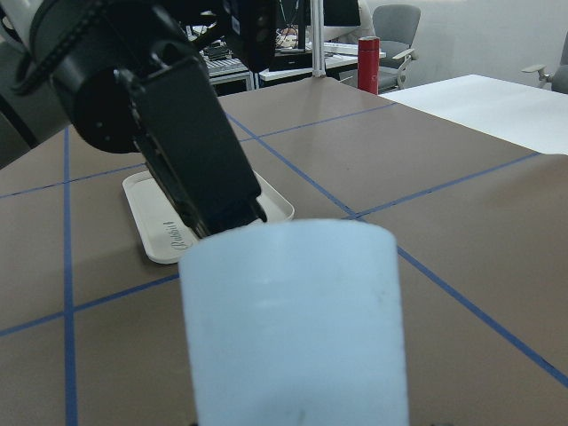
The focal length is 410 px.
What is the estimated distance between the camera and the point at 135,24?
0.198m

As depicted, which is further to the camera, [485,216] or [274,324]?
[485,216]

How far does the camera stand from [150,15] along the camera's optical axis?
0.200m

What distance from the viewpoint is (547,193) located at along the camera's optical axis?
24.49 inches

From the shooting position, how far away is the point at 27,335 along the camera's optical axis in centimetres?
45.3

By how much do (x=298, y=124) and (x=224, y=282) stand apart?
0.888 meters

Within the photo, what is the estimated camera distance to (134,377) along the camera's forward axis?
0.395 m

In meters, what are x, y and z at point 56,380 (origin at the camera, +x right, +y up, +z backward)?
(-0.223, -0.164, -0.398)

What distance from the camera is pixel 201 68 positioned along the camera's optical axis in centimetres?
16.7

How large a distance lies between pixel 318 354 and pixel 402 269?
40.6cm

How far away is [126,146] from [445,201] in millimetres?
514

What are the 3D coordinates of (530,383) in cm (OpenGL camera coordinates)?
(21.3, -15.0, -35.5)

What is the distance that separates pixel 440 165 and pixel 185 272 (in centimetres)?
67.9

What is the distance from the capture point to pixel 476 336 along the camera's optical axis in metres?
0.403

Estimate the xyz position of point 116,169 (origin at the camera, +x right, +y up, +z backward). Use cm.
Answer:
(-34.1, 8.5, -83.2)

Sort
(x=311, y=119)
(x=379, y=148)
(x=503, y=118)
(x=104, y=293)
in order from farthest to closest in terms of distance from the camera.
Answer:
1. (x=503, y=118)
2. (x=311, y=119)
3. (x=379, y=148)
4. (x=104, y=293)

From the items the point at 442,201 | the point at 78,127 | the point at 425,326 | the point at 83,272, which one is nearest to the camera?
the point at 78,127

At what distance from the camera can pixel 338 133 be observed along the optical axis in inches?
35.75

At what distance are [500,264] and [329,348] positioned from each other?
0.447 metres

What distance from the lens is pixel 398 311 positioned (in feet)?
0.457

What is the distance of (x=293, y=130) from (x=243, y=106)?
262 millimetres

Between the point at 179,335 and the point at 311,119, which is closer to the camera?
the point at 179,335

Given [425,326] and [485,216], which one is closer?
[425,326]
